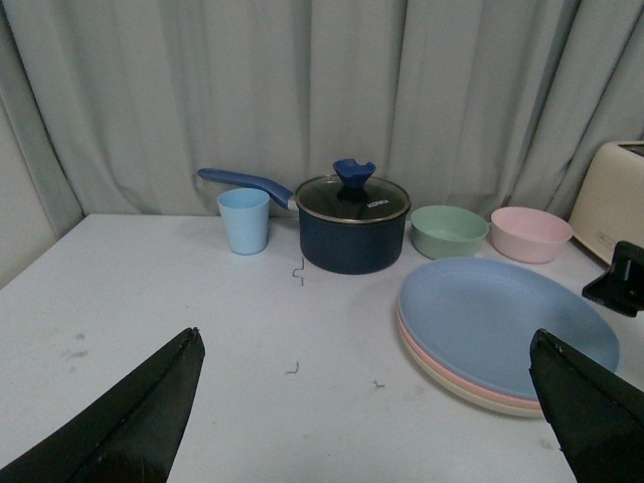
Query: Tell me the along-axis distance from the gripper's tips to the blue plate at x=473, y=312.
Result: Approx. 31 centimeters.
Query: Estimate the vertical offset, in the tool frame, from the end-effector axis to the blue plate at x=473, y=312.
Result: Down 24 centimeters.
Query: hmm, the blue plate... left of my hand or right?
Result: Right.
